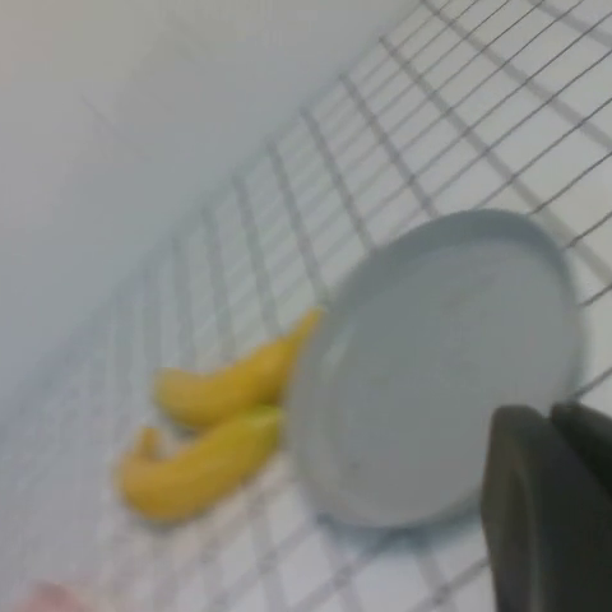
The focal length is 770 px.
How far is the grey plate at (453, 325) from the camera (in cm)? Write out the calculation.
True size ≈ 17.7 cm
Edges: (311, 496), (549, 238)
Size in pixels = √((549 - 311)² + (496 - 238)²) = 351 px
Depth = focal length × true size / size in pixels = 770 × 17.7 / 351 = 38.8 cm
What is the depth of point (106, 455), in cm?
67.8
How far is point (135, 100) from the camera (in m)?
0.713
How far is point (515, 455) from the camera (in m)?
0.102
